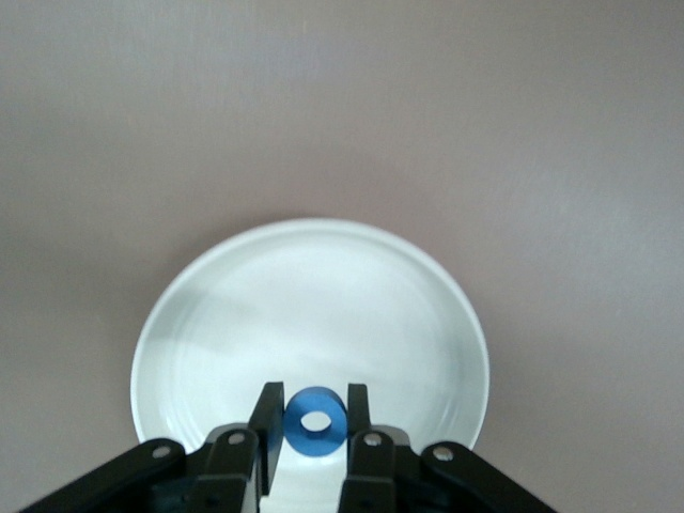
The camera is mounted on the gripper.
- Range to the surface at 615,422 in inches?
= 10.9
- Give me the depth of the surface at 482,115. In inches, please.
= 9.1
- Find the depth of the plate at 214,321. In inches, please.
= 9.1
